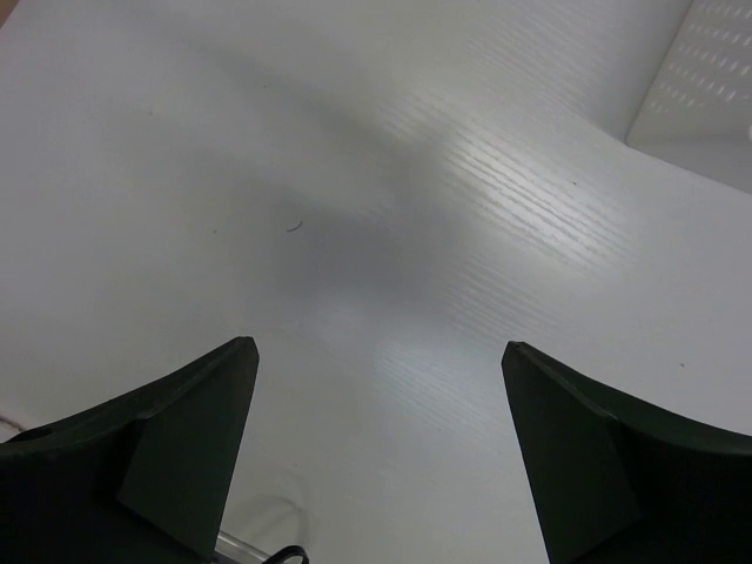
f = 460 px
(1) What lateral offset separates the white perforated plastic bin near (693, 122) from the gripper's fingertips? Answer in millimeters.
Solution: Right: 130 mm
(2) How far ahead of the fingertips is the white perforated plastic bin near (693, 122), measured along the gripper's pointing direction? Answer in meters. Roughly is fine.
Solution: 0.09 m
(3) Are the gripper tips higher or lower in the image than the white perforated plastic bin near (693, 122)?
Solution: Lower
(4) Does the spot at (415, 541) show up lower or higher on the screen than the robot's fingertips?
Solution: Lower
